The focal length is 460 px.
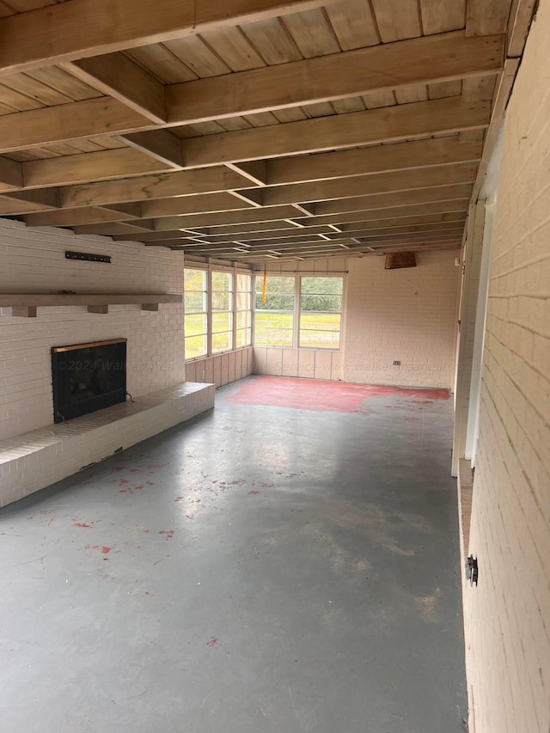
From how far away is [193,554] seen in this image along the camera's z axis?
3.57 meters

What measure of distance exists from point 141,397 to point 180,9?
588 centimetres

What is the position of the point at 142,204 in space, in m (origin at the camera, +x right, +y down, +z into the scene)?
(-1.34, -1.64, 4.62)

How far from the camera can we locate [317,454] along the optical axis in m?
5.91

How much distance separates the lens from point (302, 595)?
310 centimetres

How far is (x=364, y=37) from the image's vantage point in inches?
73.3

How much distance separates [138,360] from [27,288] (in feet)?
7.32

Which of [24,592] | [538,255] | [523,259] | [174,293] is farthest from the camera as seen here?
[174,293]

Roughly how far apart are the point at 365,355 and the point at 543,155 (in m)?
9.42

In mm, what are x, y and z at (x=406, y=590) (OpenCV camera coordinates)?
(909, 1555, 3168)

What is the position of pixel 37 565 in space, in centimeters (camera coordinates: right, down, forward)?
(-176, 147, 338)

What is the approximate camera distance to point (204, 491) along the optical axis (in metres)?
4.71

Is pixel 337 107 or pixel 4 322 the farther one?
pixel 4 322

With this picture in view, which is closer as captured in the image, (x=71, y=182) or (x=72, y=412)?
(x=71, y=182)

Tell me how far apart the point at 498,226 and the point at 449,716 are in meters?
2.39

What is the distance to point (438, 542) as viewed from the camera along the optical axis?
379 cm

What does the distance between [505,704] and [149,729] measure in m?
1.70

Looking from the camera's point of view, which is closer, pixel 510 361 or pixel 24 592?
pixel 510 361

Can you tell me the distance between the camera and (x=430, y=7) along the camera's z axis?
1.67 m

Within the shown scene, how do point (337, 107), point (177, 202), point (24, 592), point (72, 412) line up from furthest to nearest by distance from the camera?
point (72, 412) > point (177, 202) > point (24, 592) > point (337, 107)

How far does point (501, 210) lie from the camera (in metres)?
2.08

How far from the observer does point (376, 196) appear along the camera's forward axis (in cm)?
447

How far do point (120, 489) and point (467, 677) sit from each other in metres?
3.50
